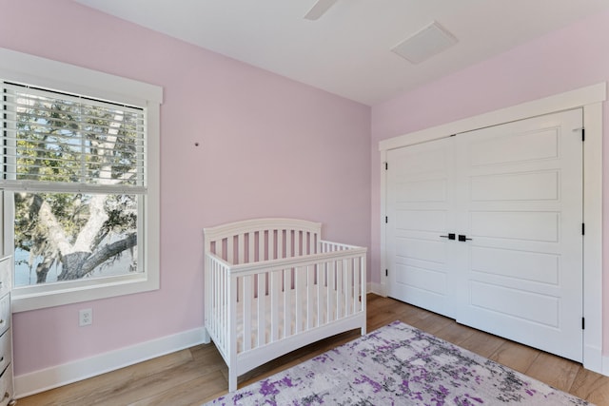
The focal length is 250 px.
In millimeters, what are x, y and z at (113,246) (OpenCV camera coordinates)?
(-1483, 340, 1965)

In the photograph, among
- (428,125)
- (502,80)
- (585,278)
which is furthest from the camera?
(428,125)

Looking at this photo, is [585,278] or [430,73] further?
[430,73]

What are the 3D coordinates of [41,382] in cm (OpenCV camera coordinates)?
(-170, 116, 163)

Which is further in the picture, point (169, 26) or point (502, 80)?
point (502, 80)

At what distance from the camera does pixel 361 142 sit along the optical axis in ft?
11.2

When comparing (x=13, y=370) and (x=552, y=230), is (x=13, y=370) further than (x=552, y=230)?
No

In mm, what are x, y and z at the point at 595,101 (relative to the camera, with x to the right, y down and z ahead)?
(2131, -746, 1853)

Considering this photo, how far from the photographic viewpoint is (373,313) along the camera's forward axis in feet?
9.33

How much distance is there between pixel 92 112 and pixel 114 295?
53.2 inches

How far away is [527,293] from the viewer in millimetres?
2180

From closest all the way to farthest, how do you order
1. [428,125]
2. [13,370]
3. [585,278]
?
[13,370] → [585,278] → [428,125]

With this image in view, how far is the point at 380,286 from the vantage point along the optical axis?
3395 millimetres

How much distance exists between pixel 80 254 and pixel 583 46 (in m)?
4.06

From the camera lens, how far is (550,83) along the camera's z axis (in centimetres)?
207

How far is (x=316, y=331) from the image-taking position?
6.62ft

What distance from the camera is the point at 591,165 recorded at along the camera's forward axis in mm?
1867

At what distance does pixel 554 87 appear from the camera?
6.72ft

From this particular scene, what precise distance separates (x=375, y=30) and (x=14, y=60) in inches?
97.0

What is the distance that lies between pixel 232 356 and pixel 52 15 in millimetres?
2536

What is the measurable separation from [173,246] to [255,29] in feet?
6.14

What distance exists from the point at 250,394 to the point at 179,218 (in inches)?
54.6

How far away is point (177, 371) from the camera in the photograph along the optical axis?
1831 mm
